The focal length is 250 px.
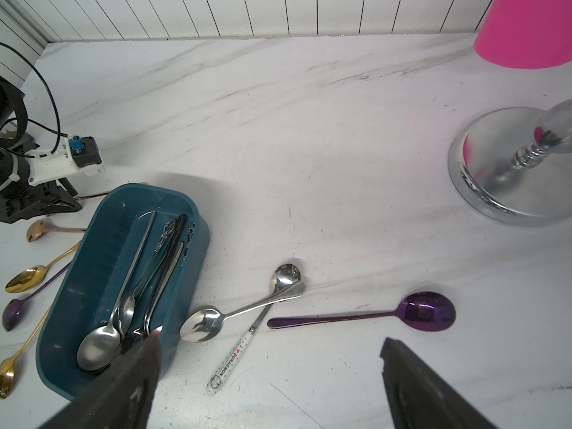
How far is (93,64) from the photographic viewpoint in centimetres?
54.3

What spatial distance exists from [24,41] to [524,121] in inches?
41.47

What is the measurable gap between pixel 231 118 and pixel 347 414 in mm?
429

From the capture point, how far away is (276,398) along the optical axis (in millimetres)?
287

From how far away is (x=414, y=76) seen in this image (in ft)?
1.315

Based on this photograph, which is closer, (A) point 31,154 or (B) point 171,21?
(A) point 31,154

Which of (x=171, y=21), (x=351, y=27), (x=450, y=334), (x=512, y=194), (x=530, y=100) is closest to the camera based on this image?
(x=450, y=334)

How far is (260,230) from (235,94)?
254 millimetres

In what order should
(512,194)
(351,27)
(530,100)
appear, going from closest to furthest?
(512,194) < (530,100) < (351,27)

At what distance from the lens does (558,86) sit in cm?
36.4

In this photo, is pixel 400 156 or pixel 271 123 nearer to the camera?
pixel 400 156

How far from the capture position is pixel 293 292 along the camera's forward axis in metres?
0.312

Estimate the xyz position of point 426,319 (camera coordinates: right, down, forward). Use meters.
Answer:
(0.150, 0.105, 0.276)

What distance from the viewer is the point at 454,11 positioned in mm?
408

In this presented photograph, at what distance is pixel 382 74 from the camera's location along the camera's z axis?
41.1 cm

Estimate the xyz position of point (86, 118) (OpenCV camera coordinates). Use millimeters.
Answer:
(-423, -190, 487)

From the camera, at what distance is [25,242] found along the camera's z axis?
40.9 centimetres

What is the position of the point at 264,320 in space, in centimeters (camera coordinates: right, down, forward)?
(-3.0, 12.7, 31.6)

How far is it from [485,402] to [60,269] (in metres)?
0.589

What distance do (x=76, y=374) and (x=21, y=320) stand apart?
0.171m

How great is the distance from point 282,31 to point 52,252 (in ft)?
1.873

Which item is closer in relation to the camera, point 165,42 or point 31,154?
point 31,154

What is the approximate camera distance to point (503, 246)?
1.010 ft
